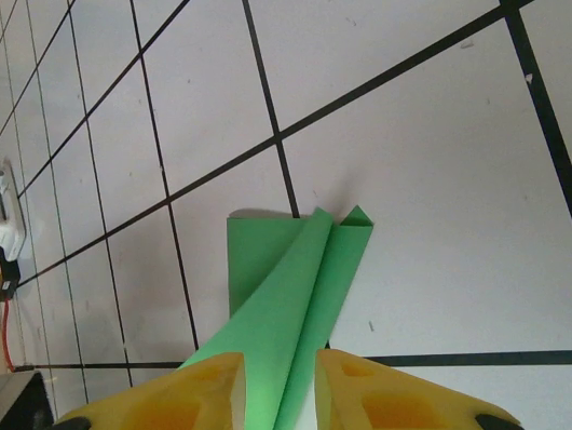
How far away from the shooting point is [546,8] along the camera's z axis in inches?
4.69

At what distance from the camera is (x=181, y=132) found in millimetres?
247

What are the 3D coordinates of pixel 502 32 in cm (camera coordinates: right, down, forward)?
(6.4, -5.4, 12.7)

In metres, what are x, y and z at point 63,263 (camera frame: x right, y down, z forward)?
(-0.216, 0.047, 0.403)

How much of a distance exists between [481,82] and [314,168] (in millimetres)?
70

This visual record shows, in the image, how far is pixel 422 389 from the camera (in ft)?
0.234

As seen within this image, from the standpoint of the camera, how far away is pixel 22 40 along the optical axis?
0.457 metres

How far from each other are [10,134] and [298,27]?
0.480 metres

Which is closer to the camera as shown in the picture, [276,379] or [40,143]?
[276,379]

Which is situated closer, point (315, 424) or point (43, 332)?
point (315, 424)

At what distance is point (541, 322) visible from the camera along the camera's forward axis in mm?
124

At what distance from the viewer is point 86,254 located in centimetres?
36.0

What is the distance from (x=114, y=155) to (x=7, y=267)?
0.318 meters

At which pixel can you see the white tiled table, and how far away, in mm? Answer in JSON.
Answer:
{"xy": [409, 147], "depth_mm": 149}

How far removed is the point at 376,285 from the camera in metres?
0.162

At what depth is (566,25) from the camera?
116mm

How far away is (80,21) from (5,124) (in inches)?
10.56

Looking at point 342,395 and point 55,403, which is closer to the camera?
point 342,395
